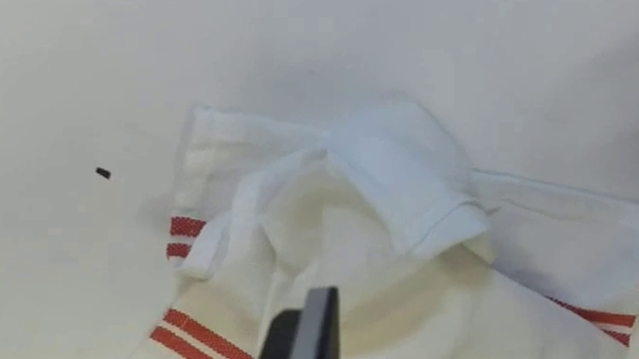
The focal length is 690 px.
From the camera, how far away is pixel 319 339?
0.131m

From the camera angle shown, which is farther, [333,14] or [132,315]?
[132,315]

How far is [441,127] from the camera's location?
1.175 ft

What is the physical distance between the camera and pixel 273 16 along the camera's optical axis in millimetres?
339

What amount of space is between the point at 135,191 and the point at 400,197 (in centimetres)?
13.8

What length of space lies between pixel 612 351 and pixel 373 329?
0.148 metres

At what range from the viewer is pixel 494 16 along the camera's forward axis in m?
0.337

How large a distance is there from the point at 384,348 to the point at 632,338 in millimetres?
156

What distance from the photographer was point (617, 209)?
37.2 cm

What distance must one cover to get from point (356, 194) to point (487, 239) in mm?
75

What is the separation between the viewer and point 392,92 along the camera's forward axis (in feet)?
1.154

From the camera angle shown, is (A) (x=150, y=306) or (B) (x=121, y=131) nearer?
(B) (x=121, y=131)

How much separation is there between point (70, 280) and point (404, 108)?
0.676 ft

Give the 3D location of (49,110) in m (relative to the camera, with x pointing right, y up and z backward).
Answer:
(-0.131, 0.033, -0.358)

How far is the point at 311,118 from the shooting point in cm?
35.7

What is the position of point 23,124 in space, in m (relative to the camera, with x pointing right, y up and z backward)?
(-0.144, 0.026, -0.361)

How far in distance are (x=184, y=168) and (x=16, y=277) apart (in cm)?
11.5

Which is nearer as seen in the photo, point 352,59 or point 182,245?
point 352,59

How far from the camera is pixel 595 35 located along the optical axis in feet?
1.111

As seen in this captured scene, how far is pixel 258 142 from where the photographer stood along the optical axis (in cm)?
36.1

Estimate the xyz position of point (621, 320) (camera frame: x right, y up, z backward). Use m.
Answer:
(0.182, -0.085, -0.394)
